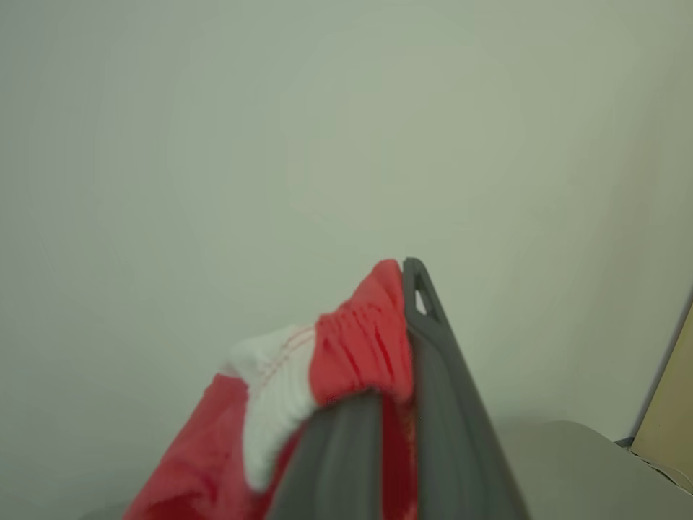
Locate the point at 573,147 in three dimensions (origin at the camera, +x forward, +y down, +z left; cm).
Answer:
(50.6, -17.1, -34.4)

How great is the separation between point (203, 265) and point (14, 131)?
21.1 centimetres

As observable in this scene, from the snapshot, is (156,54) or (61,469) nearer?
(156,54)

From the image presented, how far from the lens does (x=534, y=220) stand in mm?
529

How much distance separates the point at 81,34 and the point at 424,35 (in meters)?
0.34

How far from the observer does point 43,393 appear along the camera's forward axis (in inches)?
17.42

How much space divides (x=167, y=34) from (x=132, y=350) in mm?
348

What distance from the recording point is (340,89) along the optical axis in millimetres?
397

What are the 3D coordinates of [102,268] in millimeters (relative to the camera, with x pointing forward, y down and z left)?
(407, 9, 261)

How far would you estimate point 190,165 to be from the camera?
390 mm

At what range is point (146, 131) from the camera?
37.1cm

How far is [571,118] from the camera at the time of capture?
491 mm

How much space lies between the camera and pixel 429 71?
0.41 meters

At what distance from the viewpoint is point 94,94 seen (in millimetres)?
353

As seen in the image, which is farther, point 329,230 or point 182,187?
point 329,230

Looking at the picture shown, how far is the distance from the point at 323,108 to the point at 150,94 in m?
0.17

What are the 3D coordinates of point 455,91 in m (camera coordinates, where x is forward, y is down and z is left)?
(0.434, -0.212, -0.137)

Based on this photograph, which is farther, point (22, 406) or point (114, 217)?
point (22, 406)

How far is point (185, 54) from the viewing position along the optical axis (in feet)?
1.16

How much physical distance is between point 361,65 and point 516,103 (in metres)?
0.23

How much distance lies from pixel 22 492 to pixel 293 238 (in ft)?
1.59
